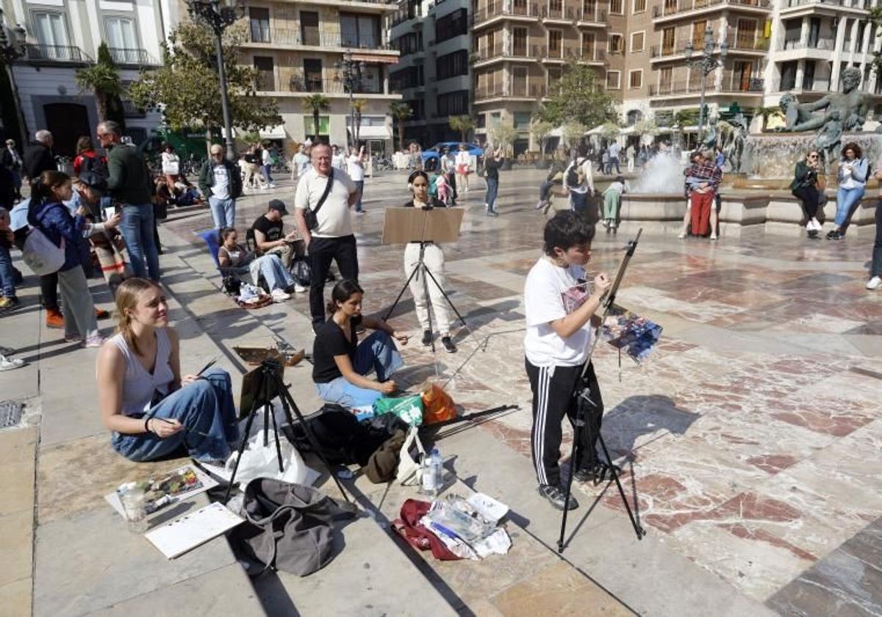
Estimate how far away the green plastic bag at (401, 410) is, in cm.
412.9
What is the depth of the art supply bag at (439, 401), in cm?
428.1
